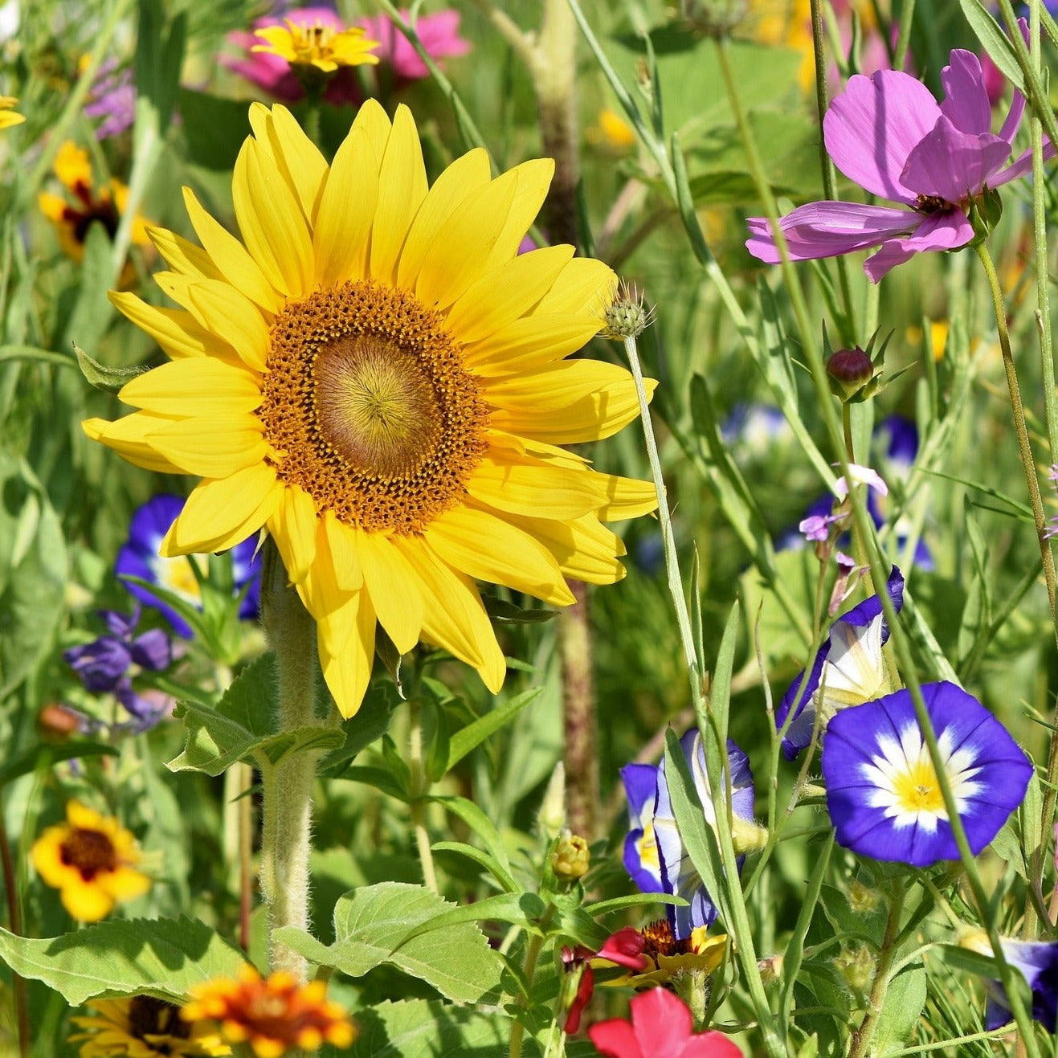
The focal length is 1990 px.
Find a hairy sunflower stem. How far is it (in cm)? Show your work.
Pixel: (289, 768)
Edge pixels: (270, 540), (296, 978)
Size in pixels = √((296 − 270)² + (978 − 540)²) = 439 px
Physical size ≈ 10.0 cm
Depth = focal length × physical size / size in pixels = 1990 × 10.0 / 439 = 45.3 cm
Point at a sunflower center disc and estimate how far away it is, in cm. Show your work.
Pixel: (371, 406)
Edge pixels: (314, 292), (429, 523)
Size in pixels = √((429 − 314)² + (523 − 292)²) = 258 px
Physical size ≈ 6.1 cm
Depth = focal length × physical size / size in pixels = 1990 × 6.1 / 258 = 47.1 cm
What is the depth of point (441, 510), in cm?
47.2
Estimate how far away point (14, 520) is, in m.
0.599
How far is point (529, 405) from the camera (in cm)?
48.0
